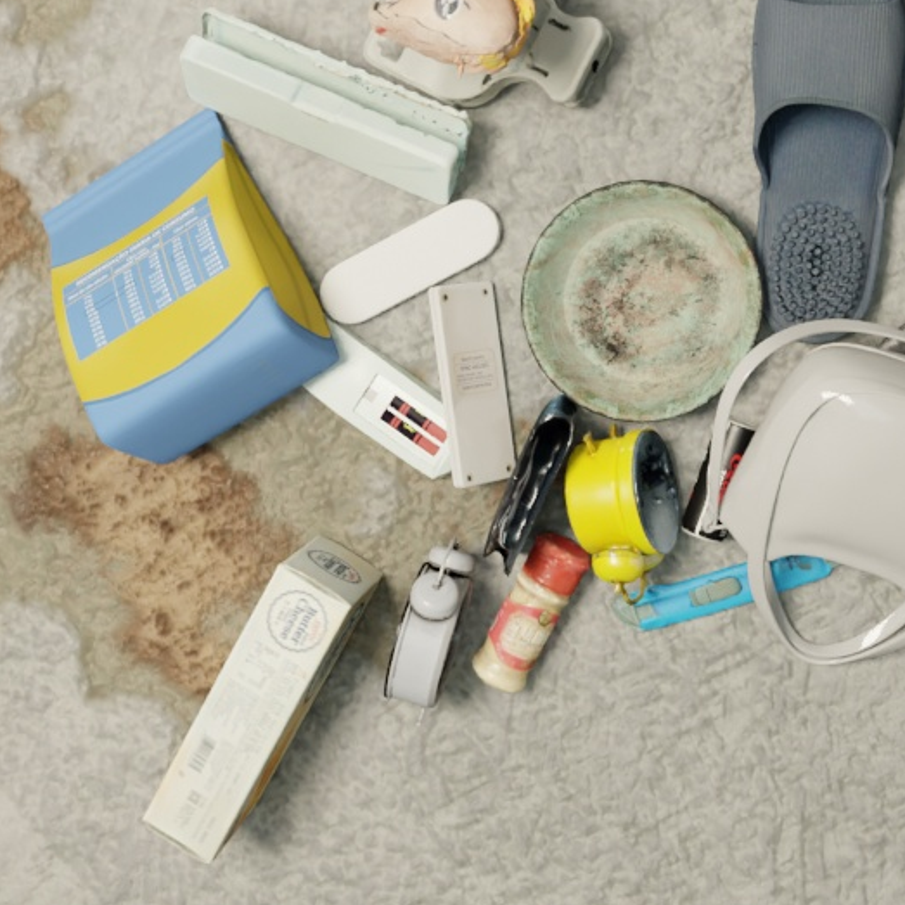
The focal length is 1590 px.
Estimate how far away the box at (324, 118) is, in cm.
106.5
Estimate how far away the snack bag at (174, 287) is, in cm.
109.0
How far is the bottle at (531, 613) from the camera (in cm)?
107.8
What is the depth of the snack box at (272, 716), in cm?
108.8
